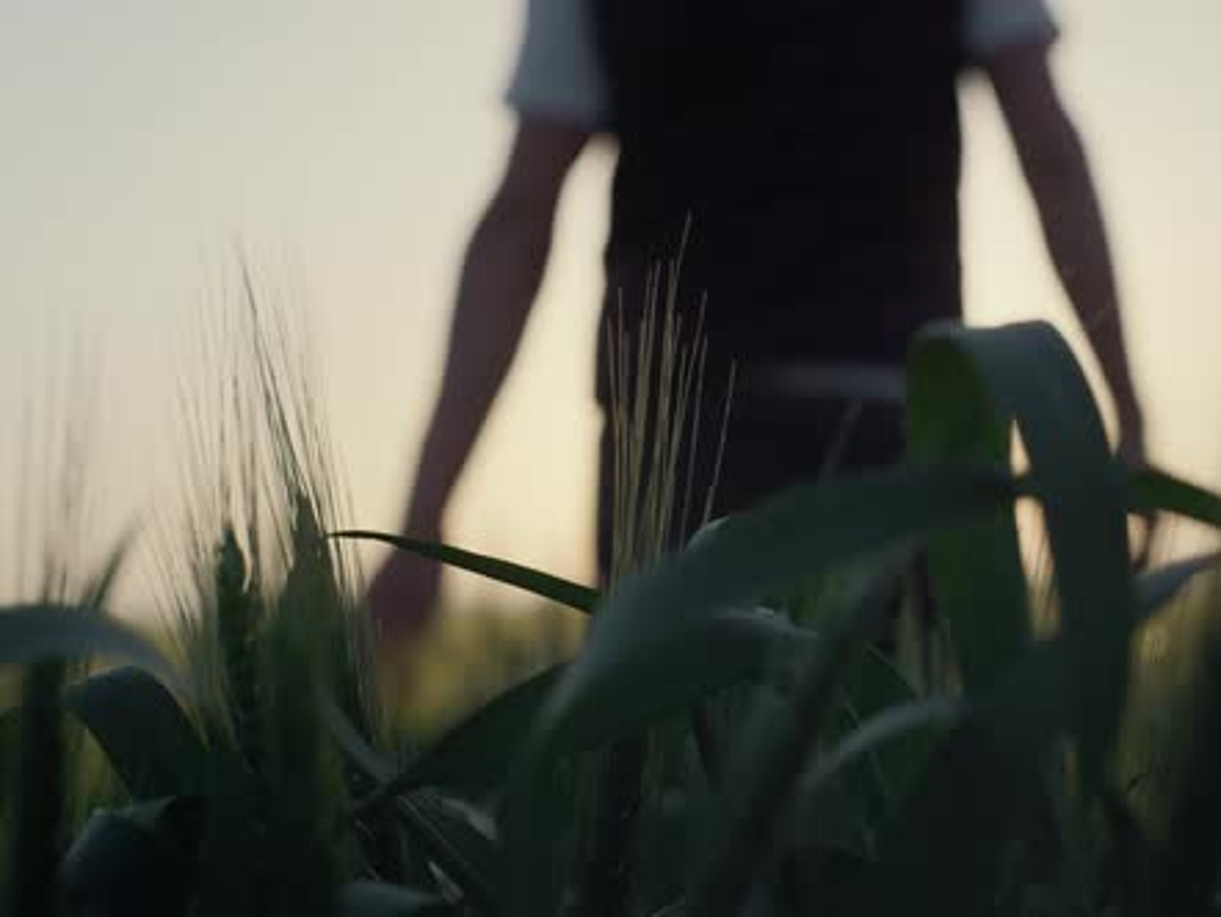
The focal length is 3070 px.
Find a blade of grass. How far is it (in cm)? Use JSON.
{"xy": [490, 570], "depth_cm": 111.6}
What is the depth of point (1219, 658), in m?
0.887
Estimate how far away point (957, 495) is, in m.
0.928
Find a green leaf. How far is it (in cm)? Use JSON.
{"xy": [733, 570], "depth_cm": 91.3}
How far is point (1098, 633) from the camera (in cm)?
92.0
